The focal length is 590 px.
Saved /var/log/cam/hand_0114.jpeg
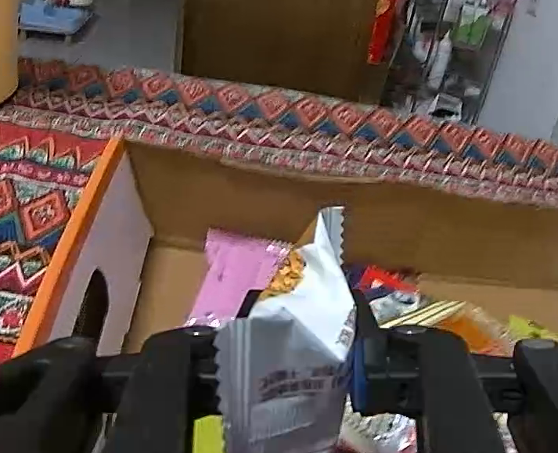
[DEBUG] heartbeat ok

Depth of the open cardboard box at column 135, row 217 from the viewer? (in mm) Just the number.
316
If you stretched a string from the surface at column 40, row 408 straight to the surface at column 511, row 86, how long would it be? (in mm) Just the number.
1965
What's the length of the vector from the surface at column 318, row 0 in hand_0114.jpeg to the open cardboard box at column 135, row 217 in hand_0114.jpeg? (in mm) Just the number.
832
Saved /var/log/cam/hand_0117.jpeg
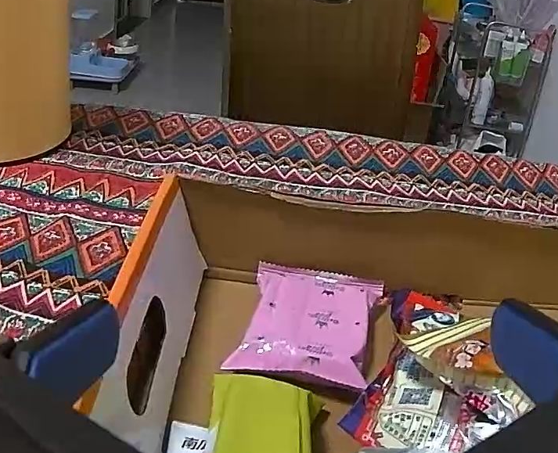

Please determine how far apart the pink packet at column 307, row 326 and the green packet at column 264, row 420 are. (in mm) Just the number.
87
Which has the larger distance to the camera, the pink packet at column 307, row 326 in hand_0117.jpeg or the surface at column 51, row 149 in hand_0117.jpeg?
surface at column 51, row 149 in hand_0117.jpeg
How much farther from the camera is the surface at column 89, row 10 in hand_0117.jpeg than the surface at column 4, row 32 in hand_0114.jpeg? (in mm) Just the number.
2416
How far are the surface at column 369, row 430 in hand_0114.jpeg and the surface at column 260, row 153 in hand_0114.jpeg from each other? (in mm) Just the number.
283
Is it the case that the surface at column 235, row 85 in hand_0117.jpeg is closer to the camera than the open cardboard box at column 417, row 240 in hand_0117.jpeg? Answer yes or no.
No
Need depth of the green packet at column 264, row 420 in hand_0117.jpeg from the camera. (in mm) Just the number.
231
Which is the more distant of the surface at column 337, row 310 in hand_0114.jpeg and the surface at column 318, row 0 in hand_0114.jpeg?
surface at column 318, row 0 in hand_0114.jpeg
